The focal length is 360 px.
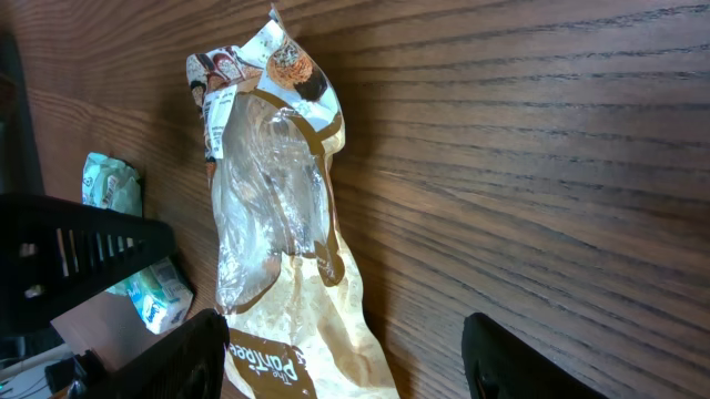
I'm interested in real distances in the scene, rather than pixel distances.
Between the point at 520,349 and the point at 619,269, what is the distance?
7.4 cm

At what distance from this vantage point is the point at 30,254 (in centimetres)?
17.6

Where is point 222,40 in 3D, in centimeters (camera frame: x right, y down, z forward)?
(-7.9, -9.7, 22.0)

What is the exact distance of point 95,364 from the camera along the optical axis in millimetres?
505

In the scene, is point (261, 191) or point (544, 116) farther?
point (261, 191)

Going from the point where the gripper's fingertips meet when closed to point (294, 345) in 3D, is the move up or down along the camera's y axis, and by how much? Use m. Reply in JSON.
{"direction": "down", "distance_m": 0.040}

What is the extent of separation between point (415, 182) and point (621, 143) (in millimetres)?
74

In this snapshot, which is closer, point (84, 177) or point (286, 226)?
point (286, 226)

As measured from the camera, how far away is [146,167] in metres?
0.31

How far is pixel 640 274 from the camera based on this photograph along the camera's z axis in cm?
11.5

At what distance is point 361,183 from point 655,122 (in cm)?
11.1

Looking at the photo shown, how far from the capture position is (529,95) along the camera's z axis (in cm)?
12.5

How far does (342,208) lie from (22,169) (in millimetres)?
553

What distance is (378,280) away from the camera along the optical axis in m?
0.18

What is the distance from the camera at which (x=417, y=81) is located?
0.489ft

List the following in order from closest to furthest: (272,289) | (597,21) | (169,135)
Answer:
(597,21), (272,289), (169,135)

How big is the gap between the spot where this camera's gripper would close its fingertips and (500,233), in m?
0.08

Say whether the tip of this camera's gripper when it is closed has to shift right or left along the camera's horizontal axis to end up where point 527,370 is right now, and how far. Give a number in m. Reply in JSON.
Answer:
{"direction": "right", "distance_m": 0.031}

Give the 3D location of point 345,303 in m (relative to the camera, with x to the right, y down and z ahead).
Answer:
(-0.003, 0.050, 0.169)

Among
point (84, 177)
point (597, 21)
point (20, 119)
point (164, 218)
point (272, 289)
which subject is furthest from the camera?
point (20, 119)

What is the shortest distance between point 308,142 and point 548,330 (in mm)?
118

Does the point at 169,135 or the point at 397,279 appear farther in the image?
the point at 169,135

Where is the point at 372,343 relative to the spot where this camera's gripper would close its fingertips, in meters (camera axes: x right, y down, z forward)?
(0.010, 0.035, 0.078)

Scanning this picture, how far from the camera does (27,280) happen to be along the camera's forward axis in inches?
6.84

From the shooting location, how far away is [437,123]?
0.15 meters

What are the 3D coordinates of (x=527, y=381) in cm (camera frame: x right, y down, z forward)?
(3.1, 3.2, 6.3)

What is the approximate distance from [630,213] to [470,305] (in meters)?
0.07
